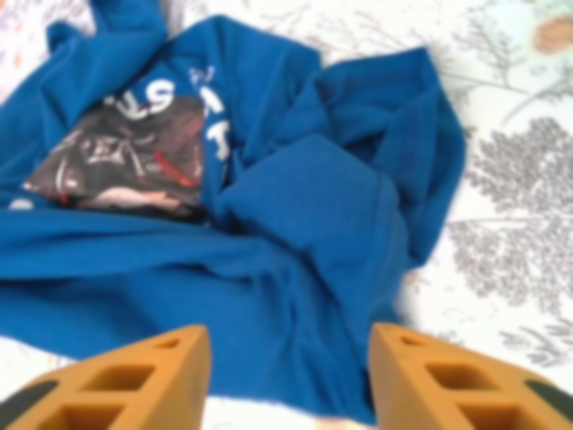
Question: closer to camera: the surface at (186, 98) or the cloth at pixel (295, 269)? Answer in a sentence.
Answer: It's the cloth at pixel (295, 269).

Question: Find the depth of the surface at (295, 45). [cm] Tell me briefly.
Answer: Looks like 25.7cm.

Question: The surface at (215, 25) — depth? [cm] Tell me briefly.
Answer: 28.3cm from the camera.

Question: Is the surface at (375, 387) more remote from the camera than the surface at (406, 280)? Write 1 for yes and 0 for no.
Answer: 0

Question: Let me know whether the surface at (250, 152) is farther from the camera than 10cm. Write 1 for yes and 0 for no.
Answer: 1

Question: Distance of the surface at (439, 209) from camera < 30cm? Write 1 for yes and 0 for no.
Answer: 1

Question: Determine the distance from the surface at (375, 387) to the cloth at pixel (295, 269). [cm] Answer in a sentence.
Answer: It comes to 12.9cm.

